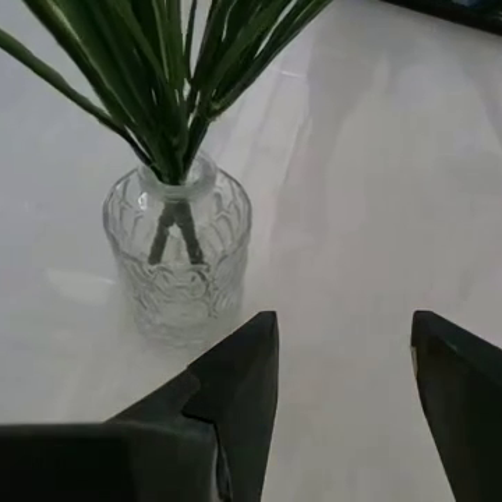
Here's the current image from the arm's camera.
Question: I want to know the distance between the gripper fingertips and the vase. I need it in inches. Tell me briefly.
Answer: The separation between the fingertips and the vase measures 3.9 inches.

